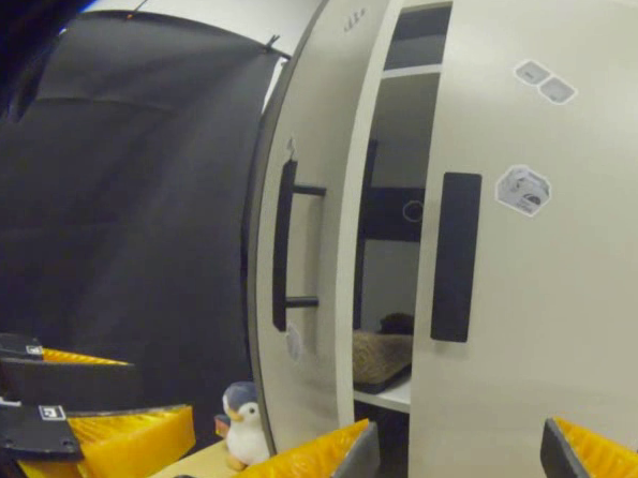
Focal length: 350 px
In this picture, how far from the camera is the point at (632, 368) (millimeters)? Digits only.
185
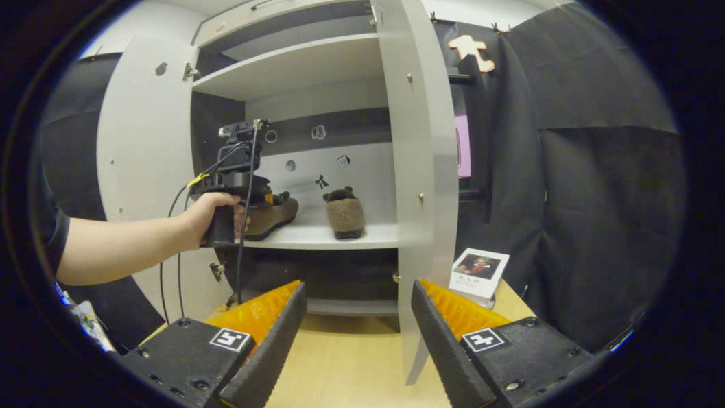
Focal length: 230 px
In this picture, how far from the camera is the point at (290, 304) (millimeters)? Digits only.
112
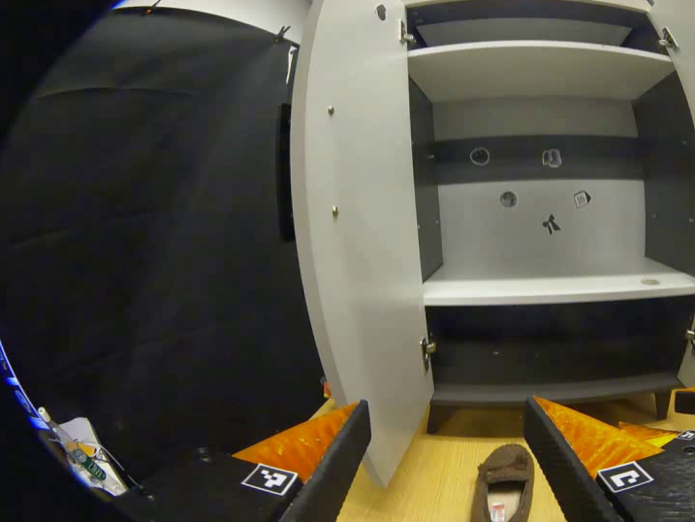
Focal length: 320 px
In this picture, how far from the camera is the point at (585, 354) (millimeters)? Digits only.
458
